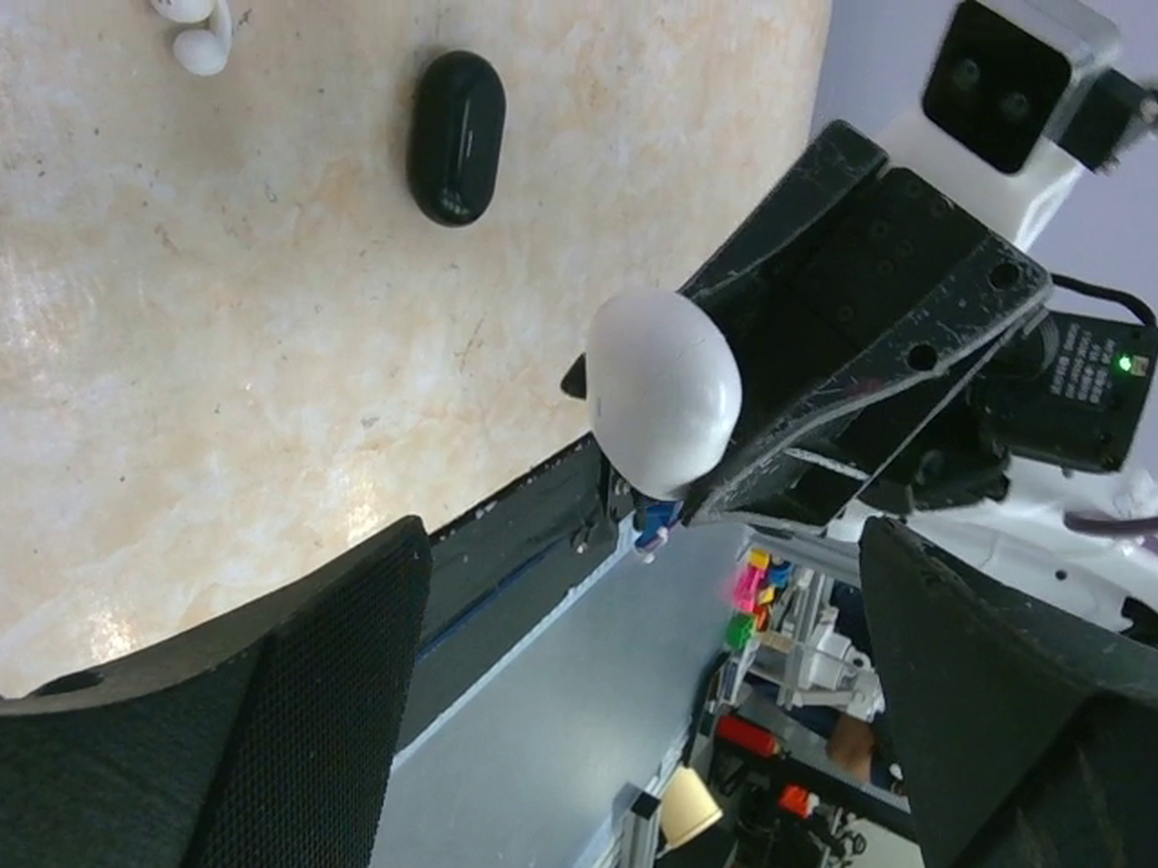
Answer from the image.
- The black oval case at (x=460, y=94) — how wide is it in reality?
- My estimate is 3.5 centimeters.
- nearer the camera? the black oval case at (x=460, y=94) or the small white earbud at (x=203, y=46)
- It's the small white earbud.
